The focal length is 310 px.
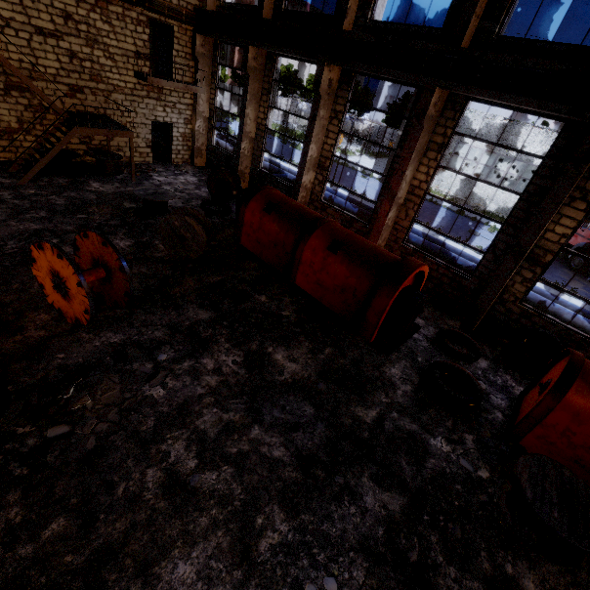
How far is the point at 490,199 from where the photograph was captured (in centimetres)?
2975

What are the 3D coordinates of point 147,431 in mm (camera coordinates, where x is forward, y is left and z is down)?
(5569, 2578, 2390)

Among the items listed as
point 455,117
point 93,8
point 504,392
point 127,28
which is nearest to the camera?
point 504,392

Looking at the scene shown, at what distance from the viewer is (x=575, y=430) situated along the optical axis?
6.13 metres

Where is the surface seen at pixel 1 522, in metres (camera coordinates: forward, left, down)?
(4.23, 3.86, 2.99)

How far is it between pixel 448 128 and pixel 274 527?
1186 cm

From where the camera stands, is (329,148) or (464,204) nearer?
(329,148)

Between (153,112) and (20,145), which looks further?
(153,112)

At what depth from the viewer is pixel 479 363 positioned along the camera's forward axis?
9.51 meters

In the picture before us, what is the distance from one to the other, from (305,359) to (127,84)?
16340 mm

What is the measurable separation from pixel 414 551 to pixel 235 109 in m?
55.9

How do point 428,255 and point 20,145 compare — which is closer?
point 428,255

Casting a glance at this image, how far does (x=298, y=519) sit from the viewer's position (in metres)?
4.97

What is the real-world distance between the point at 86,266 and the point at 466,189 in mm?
33699

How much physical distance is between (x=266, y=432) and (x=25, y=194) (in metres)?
12.6

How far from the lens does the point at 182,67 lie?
54.3 feet

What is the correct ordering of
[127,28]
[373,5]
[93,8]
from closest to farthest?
[373,5] < [93,8] < [127,28]

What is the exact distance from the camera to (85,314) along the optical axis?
21.5 ft

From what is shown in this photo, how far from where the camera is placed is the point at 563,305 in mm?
12708

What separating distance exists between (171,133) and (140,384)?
16.7 meters

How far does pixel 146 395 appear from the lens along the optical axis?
6127mm

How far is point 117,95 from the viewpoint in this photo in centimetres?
1529

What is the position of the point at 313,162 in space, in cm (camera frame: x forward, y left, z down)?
(1387, -82, -591)
